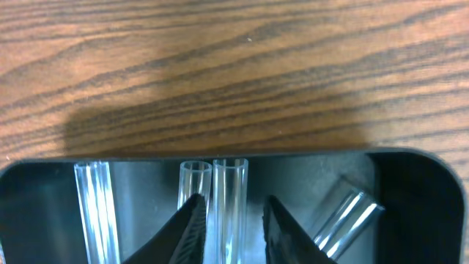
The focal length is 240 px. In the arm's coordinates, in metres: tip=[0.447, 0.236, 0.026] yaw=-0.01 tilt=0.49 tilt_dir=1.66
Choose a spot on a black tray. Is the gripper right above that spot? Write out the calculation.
Black tray: at (410, 184)
Where the gripper would land: (243, 179)
Offset right in the image ≈ 0.073 m
Offset up in the image ≈ 0.007 m (measured in the arm's xy plane; from this camera angle, the point appears below the landing spot)
Image right, in the arm's axes = (cos(yaw), sin(yaw)) = (cos(-0.01), sin(-0.01)) = (1.000, -0.010)
Image up, in the arm's axes = (-sin(yaw), cos(yaw)) = (0.010, 1.000)
Move = offset right × image right + offset up × image up = 0.073 × (1.000, -0.010) + 0.007 × (0.010, 1.000) = (0.073, 0.006) m
Goal = tip + move = (0.447, 0.236) + (0.073, 0.006) = (0.520, 0.242) m
Length of the move = √(0.073² + 0.006²) = 0.073 m
Lined up (within 0.02 m)? 0.073 ≥ 0.02, so no
